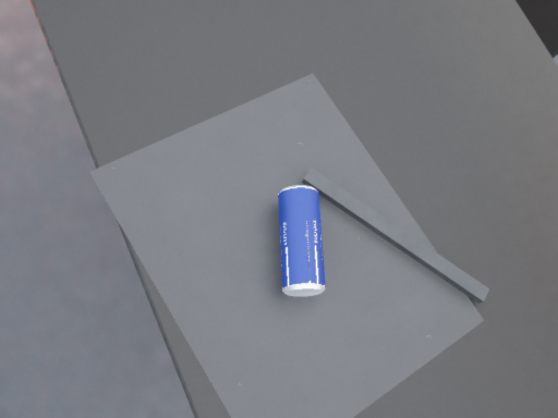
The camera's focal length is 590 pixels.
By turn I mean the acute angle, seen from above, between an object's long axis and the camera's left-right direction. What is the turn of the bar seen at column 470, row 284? 32 deg
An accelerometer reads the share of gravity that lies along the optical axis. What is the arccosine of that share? 25 deg
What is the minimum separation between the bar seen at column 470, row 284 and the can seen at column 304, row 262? 17 mm
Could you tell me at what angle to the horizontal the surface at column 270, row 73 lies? 0 deg
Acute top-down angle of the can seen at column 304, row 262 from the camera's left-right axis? 88 deg
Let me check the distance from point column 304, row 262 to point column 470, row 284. 246 mm
